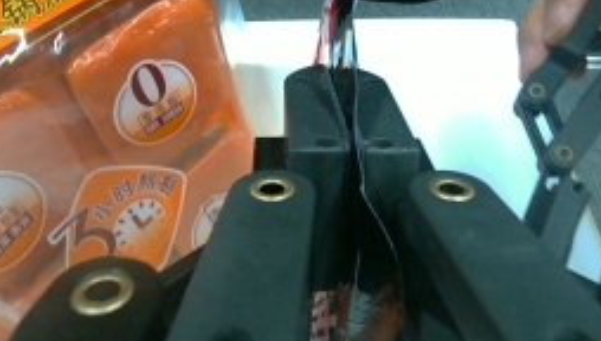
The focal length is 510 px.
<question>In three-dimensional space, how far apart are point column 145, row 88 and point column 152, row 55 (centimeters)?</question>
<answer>1.3 cm</answer>
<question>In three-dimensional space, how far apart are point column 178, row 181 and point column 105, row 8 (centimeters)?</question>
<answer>8.2 cm</answer>
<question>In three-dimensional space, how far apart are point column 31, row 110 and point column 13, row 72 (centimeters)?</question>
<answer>1.4 cm</answer>
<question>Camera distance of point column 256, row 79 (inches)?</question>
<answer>9.6 in</answer>
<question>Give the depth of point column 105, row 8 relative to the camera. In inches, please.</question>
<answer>6.4 in</answer>
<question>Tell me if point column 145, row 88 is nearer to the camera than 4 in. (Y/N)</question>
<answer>N</answer>
